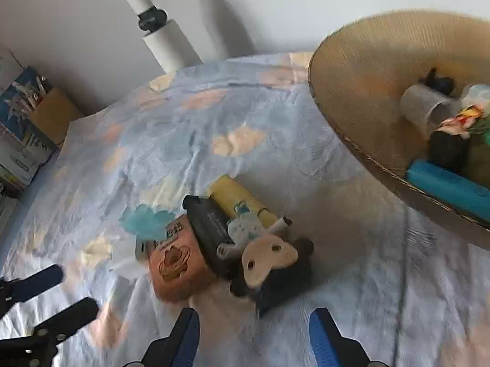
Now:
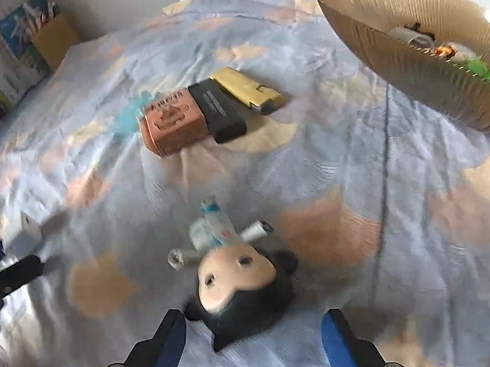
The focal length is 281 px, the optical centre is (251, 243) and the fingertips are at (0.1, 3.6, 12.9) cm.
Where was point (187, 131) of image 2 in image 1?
[191, 282]
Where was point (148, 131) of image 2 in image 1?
[153, 276]
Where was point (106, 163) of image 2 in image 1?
[120, 303]
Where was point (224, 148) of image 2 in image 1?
[230, 298]
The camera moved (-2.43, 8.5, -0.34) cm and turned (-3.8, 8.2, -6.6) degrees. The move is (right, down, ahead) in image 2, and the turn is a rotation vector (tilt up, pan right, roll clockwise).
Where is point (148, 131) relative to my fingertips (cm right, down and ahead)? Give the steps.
In image 1: (153, 276)
Lens distortion: too large to triangulate
Depth by eye ≈ 18.2 cm
Right of the camera ≈ -7.5 cm
Down from the camera ≈ -8.1 cm
Offset = (right, down, depth) - fingertips = (-7.5, -8.1, 18.2) - (0.1, 3.6, 12.9) = (-7.6, -11.7, 5.3) cm
Would the fingertips close on that exact spot? no
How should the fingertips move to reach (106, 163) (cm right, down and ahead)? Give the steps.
In image 1: (120, 303)
Lens distortion: too large to triangulate
Depth by eye ≈ 20.1 cm
Right of the camera ≈ -11.9 cm
Down from the camera ≈ -6.6 cm
Offset = (right, down, depth) - fingertips = (-11.9, -6.6, 20.1) - (0.1, 3.6, 12.9) = (-12.0, -10.2, 7.2) cm
Would the fingertips close on that exact spot? no
